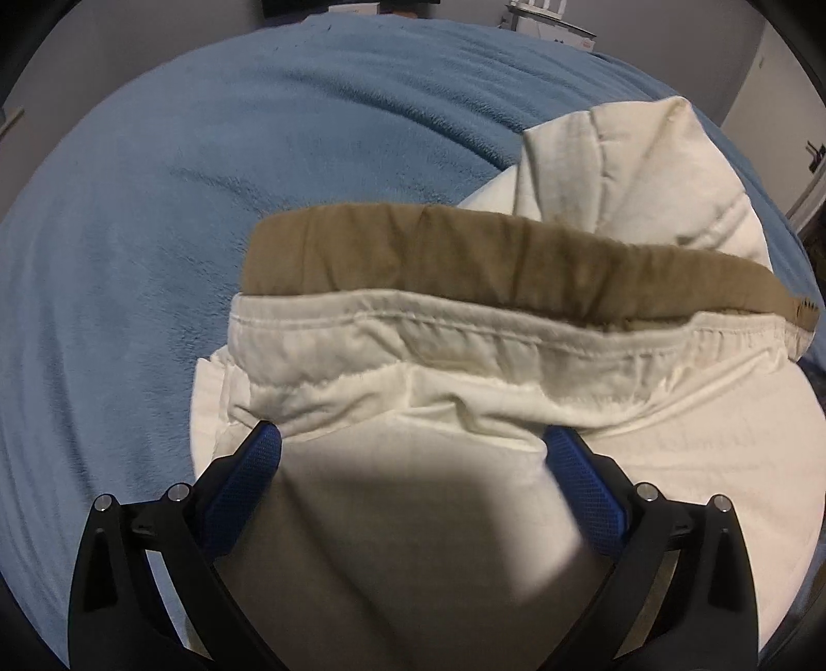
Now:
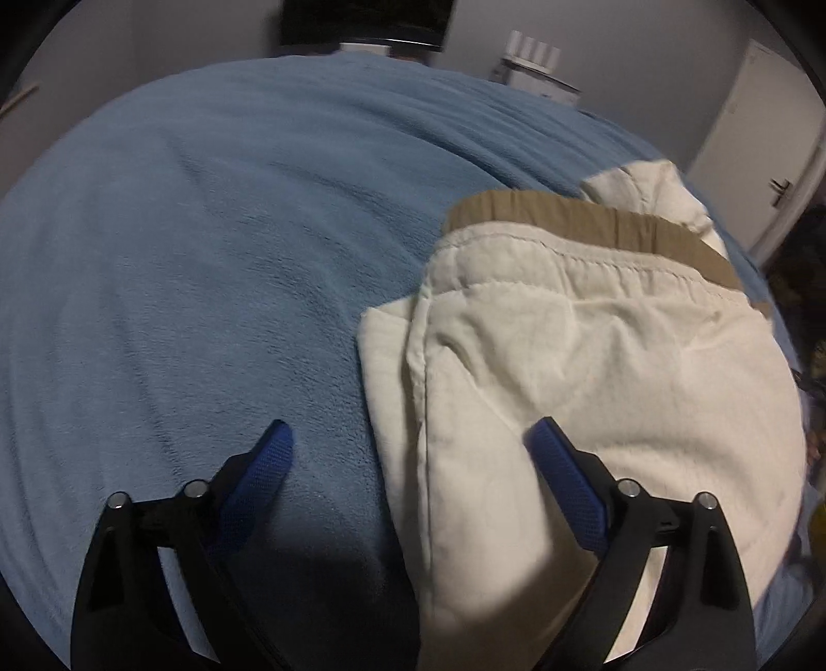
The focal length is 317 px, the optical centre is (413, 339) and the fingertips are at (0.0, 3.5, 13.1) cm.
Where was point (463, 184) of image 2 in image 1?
[382, 146]
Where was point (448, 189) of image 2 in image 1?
[361, 156]
